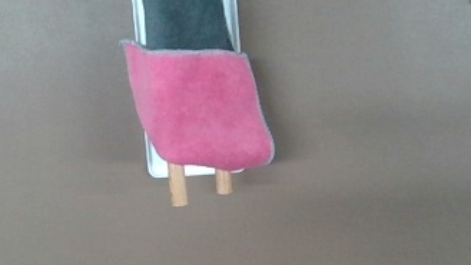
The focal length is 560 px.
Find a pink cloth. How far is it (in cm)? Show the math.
Pixel: (195, 96)
Edge pixels: (135, 101), (262, 113)
Apparent size = √((262 − 135)² + (113 − 101)²) = 128 px
Actual size ≈ 11.5 cm
Distance = focal length × actual size ÷ apparent size = 560 × 11.5 ÷ 128 = 50.3 cm
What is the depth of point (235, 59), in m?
0.49
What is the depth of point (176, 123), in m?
0.46
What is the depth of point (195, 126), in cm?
46.9
